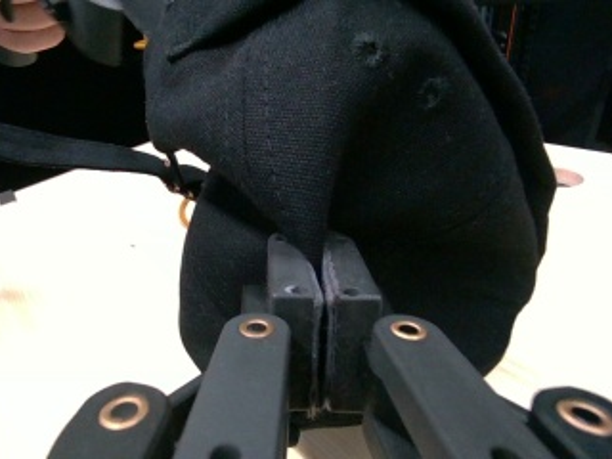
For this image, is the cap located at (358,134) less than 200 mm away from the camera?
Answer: yes
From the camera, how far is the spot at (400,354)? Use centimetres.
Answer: 6.5 cm
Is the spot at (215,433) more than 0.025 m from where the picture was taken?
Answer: yes
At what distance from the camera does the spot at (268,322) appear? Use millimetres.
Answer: 71 mm
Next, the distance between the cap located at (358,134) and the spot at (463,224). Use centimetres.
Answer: 4.2 cm
